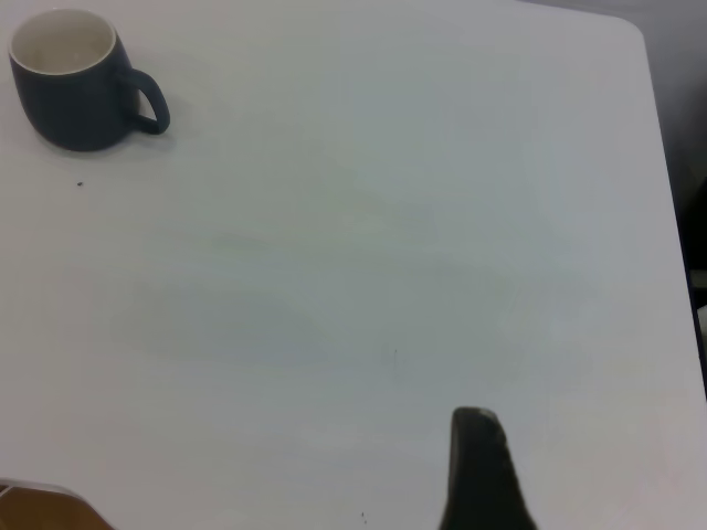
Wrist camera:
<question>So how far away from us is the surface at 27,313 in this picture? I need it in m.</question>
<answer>0.505 metres</answer>
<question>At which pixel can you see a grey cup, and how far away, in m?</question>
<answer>78,83, 0.519 metres</answer>
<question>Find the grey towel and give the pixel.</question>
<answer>I can't find the grey towel in this picture.</answer>
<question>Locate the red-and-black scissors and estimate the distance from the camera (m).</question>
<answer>The camera can't see the red-and-black scissors from here.</answer>
